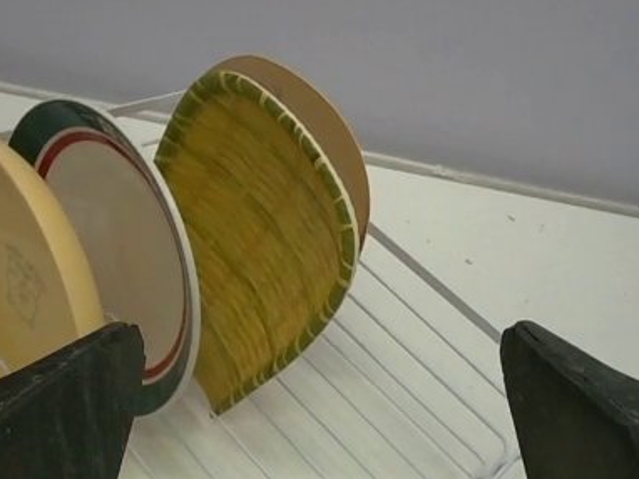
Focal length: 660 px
### Do you think the spot at <131, 118> or the spot at <306, 319> is closer to the camera?
Closer: the spot at <306, 319>

### Which one is more in the foreground, the spot at <213, 111> or the spot at <79, 407>?
The spot at <79, 407> is the nearer one.

### From the camera's point of view, is the spot at <387, 322> or the spot at <32, 359> farther away?
the spot at <387, 322>

### how about the spot at <536, 185>, is it farther than 200 cm from the camera
(Y/N)
N

### What is the true 3D distance from the spot at <131, 118> to the spot at <213, 111>?
Looks like 34.6 cm.

### Tell me how far it is between the spot at <79, 407> and the spot at <32, 359>.
roughly 26.2 cm

